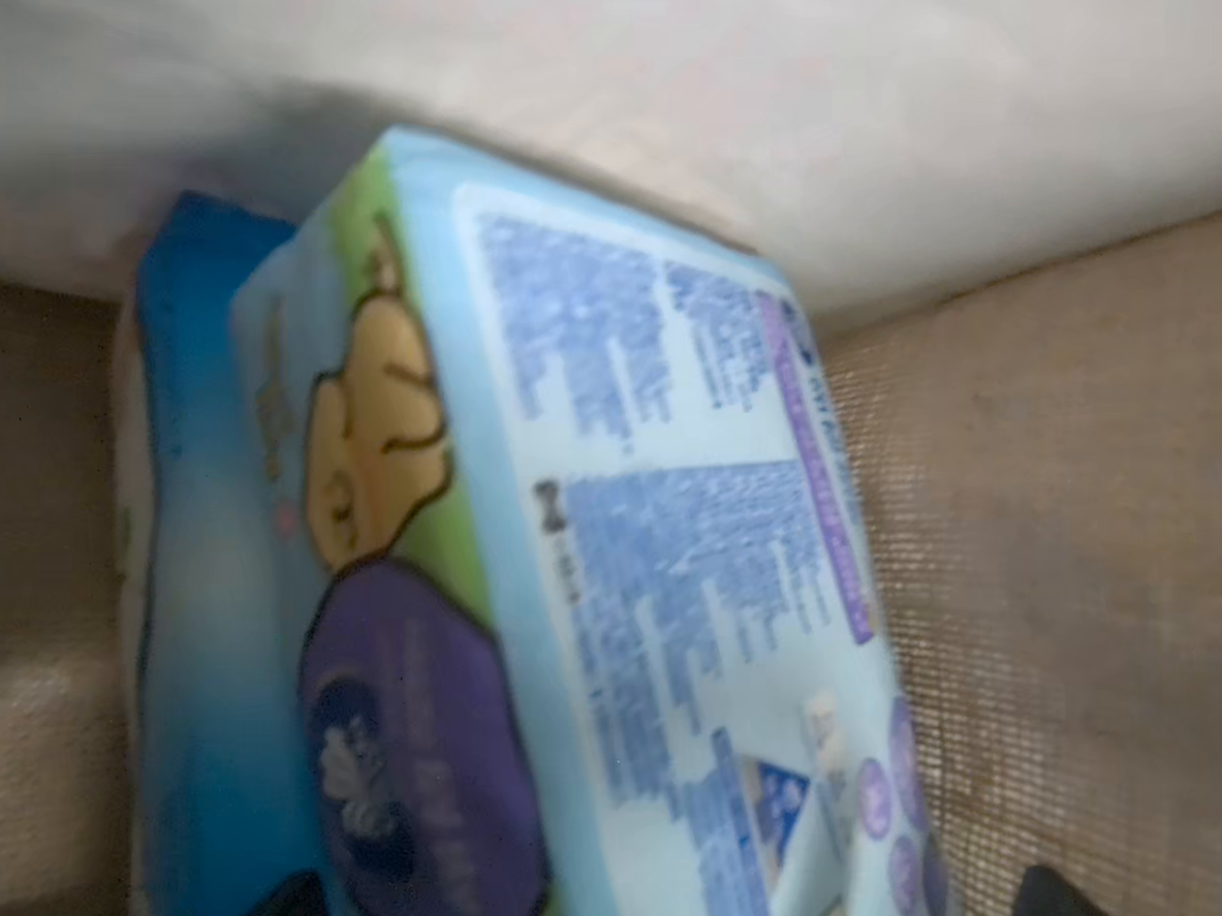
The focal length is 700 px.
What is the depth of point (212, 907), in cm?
9.9
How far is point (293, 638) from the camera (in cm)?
9.8
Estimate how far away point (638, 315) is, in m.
0.102
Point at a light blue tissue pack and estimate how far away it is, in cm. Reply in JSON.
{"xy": [608, 736], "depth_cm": 8.5}
